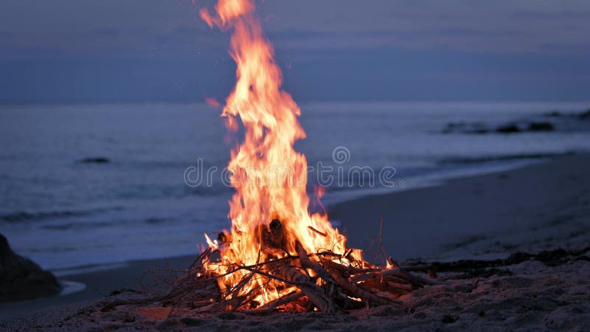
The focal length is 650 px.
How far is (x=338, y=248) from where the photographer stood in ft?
18.6

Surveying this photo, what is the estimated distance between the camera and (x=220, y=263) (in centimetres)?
564

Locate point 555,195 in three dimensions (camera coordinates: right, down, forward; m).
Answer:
(5.55, 0.62, 13.74)

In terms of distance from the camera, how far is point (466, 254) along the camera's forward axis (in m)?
9.08

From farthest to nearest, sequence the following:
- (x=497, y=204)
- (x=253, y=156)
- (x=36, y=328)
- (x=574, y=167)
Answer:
1. (x=574, y=167)
2. (x=497, y=204)
3. (x=253, y=156)
4. (x=36, y=328)

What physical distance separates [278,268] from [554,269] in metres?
3.02

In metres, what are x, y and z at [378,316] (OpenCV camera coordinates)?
(0.60, 1.08, 4.64)

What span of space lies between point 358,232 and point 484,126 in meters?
63.6

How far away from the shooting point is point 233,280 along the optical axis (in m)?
5.45

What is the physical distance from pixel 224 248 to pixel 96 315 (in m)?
1.21

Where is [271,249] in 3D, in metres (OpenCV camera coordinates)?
(-0.21, 0.71, 5.55)

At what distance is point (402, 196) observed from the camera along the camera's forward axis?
17.1 meters

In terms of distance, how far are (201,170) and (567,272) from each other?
26276 mm

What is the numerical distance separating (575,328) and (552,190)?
1133 centimetres

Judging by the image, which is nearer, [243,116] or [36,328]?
[36,328]

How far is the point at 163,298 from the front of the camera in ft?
17.6

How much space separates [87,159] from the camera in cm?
3428

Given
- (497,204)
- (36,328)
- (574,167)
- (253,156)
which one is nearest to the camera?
(36,328)

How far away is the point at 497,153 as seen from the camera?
35.3 m

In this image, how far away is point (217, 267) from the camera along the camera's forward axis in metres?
5.61

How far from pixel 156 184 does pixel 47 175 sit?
7.38 m

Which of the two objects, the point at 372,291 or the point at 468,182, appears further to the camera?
the point at 468,182

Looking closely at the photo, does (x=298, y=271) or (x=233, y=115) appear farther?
(x=233, y=115)
